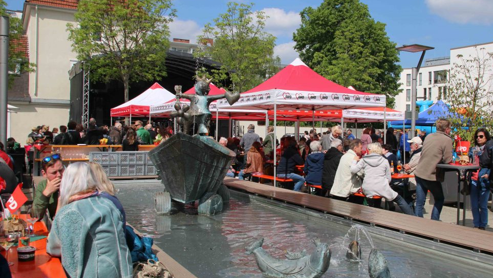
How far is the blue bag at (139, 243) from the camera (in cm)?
372.1
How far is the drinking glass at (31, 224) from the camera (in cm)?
398.4
